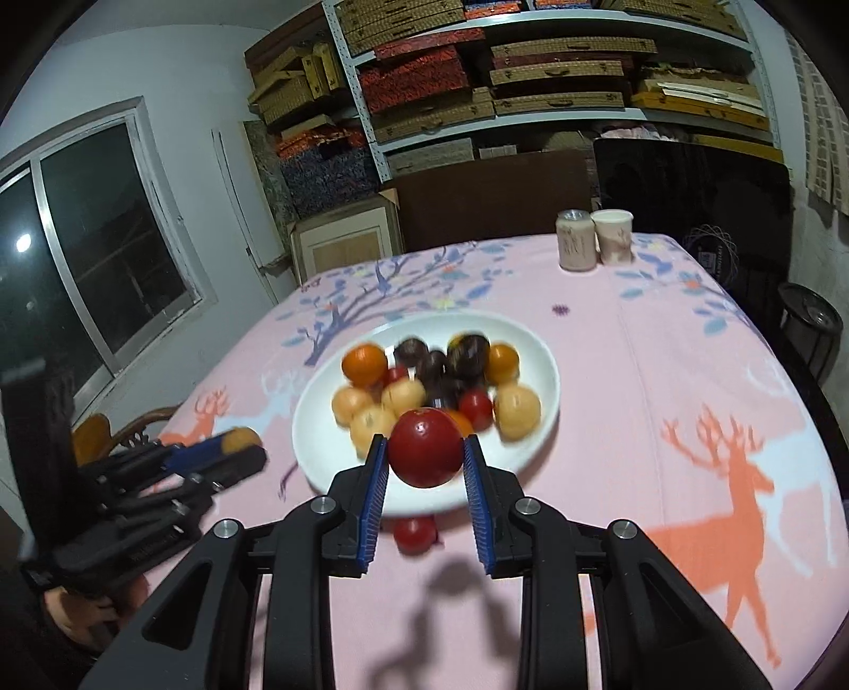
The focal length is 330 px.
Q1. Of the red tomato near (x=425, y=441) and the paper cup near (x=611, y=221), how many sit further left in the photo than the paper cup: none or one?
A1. One

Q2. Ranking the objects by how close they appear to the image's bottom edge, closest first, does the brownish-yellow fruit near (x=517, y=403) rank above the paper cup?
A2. Yes

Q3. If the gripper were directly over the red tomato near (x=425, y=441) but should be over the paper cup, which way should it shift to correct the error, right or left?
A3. Right

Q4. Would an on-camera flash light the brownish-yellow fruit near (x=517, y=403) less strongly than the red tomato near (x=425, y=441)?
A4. Yes

